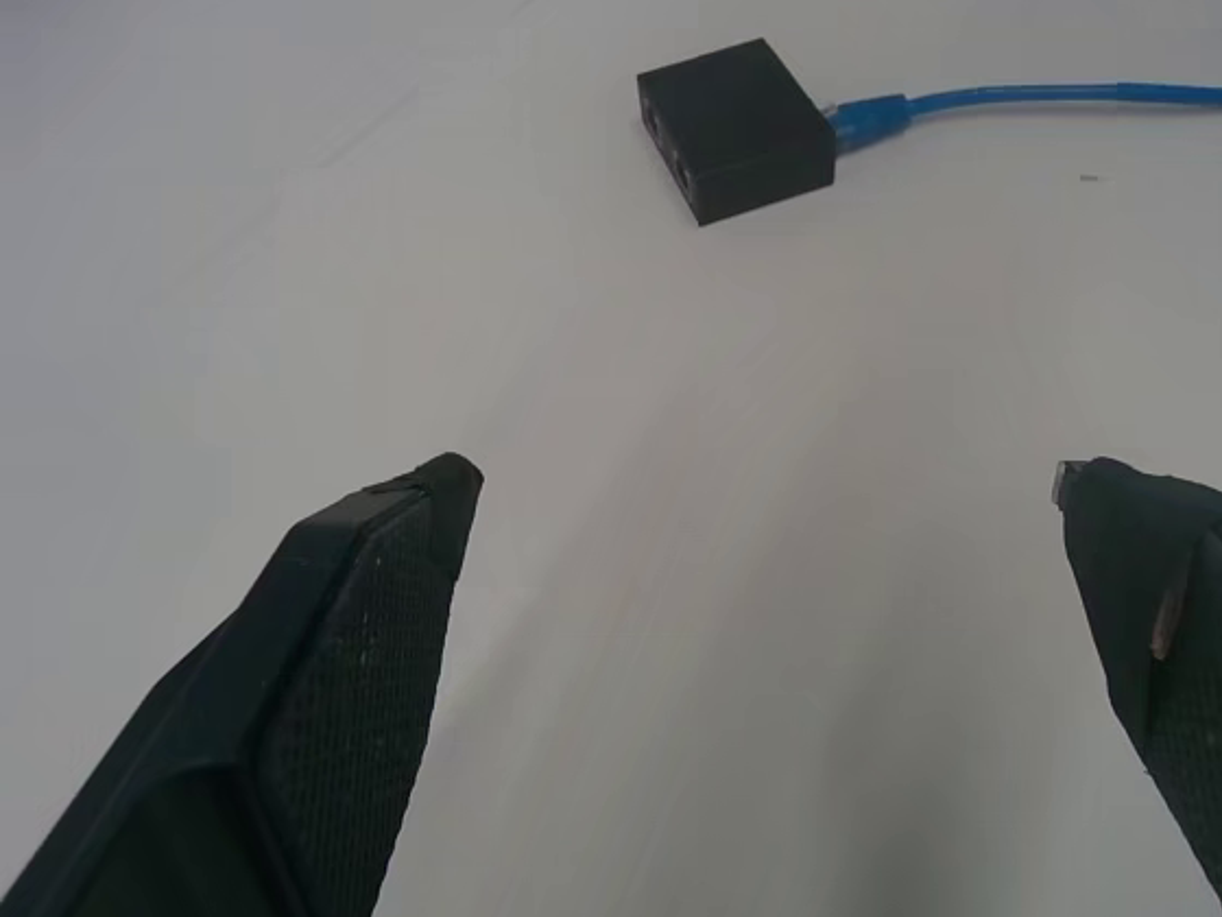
In the real world, how wide is the small black box? (Unit: centimetres)
Answer: 4.6 centimetres.
What's the distance to the small black box from the camera position? (Unit: centimetres)
Answer: 24.3 centimetres.
